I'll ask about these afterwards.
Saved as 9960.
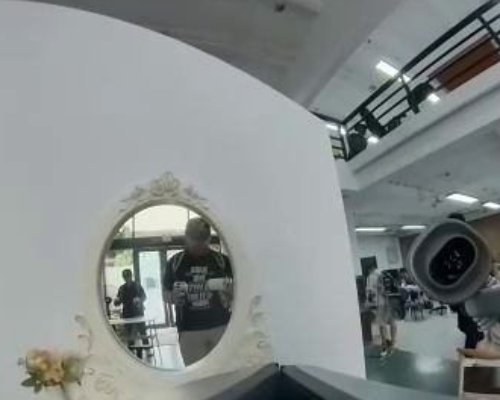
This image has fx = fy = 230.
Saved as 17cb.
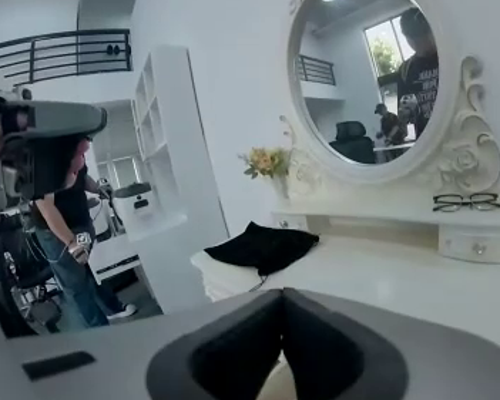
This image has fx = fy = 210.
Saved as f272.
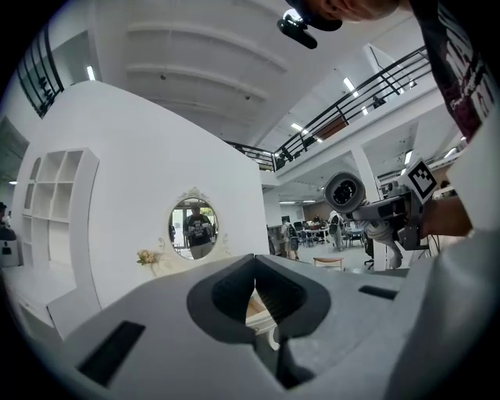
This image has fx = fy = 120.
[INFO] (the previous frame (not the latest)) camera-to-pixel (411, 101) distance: 41 cm
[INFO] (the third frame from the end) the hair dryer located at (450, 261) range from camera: 14 cm
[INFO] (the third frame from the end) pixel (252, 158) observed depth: 98 cm
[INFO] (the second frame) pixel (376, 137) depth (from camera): 52 cm
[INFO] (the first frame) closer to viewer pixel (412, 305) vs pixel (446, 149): pixel (446, 149)
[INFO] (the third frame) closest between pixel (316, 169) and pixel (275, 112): pixel (316, 169)
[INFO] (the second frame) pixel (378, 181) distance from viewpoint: 53 cm
